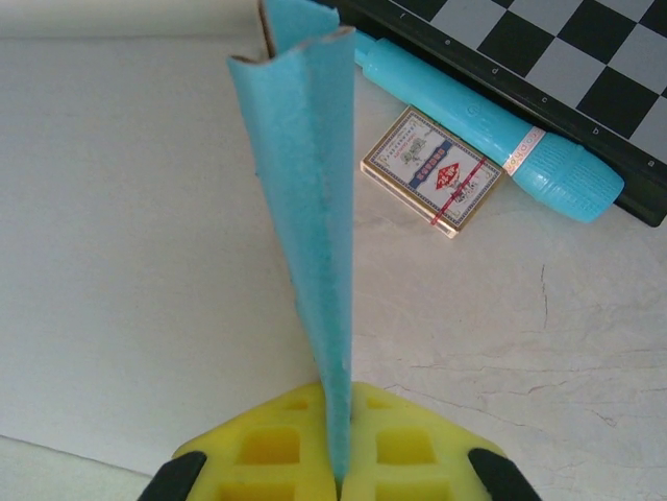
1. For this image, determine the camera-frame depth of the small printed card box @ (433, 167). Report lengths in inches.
11.8in
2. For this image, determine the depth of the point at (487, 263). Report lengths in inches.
11.9in
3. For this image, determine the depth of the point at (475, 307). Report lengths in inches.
11.6in
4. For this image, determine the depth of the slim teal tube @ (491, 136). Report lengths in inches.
11.3in
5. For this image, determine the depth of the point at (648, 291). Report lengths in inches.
11.4in
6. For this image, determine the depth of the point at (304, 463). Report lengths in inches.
2.4in
